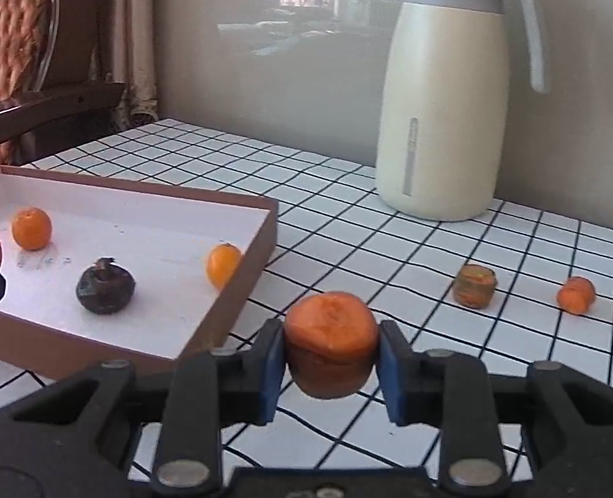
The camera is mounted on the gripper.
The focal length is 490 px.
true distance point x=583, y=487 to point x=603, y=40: 22 inches.
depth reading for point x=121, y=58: 31 inches.
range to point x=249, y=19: 27 inches.
